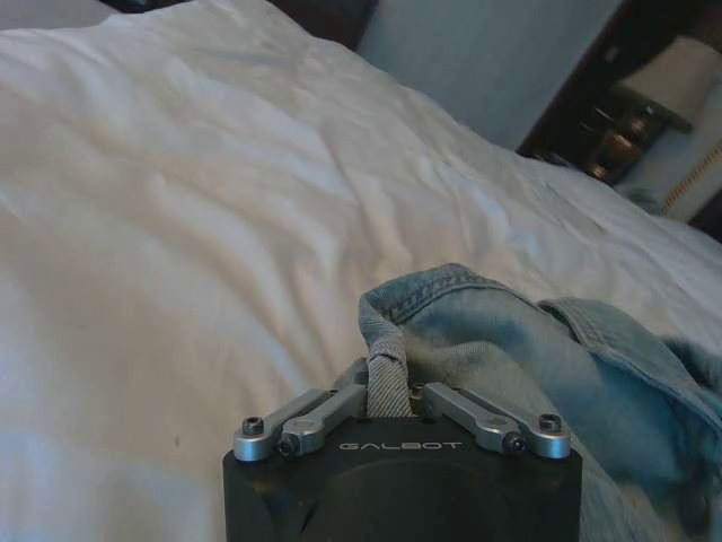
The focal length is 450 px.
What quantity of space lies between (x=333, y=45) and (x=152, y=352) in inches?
49.65

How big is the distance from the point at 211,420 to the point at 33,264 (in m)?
0.10

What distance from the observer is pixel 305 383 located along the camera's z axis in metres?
0.22

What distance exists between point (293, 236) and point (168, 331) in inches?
5.45

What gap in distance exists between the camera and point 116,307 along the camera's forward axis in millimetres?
189

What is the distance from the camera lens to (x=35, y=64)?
0.30 meters

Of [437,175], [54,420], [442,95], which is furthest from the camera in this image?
[442,95]

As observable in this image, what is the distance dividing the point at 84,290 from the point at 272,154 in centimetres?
25.1

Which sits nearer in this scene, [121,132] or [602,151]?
[121,132]

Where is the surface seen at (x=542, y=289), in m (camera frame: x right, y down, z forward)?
(0.214, 0.015, 0.528)

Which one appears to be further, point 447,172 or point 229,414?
point 447,172

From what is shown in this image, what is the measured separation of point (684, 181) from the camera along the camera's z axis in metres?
2.21

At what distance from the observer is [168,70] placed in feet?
1.36

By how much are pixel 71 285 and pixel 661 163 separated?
284.5cm

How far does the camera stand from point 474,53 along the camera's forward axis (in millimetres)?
3246

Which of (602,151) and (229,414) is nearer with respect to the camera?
(229,414)

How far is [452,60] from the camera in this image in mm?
3262

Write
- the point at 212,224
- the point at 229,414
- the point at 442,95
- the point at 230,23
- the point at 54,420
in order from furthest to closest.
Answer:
the point at 442,95 > the point at 230,23 > the point at 212,224 > the point at 229,414 > the point at 54,420

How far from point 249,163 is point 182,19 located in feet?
1.41

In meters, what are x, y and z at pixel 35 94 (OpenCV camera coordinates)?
(-0.207, -0.116, 0.279)

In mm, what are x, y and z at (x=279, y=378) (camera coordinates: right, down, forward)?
(-40, 48, 211)

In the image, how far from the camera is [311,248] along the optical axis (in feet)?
1.05

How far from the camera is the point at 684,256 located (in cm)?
97.6
